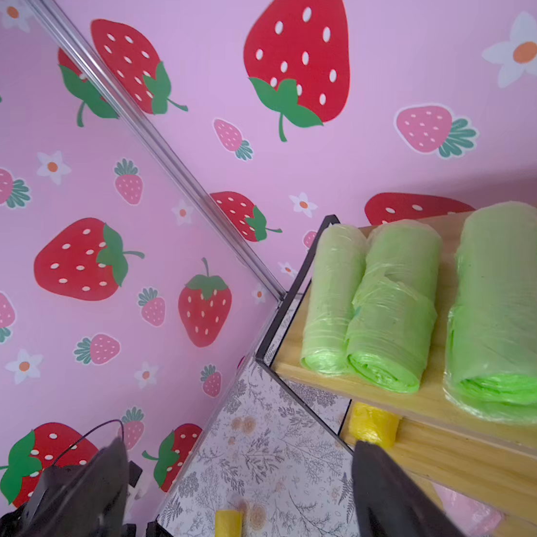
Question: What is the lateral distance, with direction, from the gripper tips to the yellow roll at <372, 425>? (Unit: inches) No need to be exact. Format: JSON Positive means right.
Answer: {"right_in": 6}

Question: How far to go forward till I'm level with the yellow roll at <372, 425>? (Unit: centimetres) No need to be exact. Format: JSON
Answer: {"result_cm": 21}

